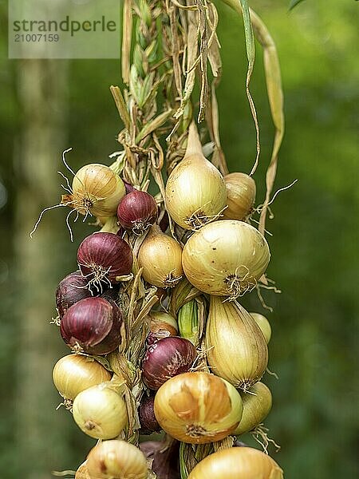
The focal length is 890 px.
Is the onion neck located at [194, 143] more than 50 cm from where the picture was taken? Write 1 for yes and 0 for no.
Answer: 1
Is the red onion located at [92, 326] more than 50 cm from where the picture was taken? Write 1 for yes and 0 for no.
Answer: 1
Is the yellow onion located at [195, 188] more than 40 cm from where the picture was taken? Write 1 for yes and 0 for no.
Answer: 1
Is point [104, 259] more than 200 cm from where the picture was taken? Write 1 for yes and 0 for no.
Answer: 0
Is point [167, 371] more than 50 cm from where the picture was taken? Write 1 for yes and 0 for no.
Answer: 1
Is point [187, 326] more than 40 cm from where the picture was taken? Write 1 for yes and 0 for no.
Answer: 1
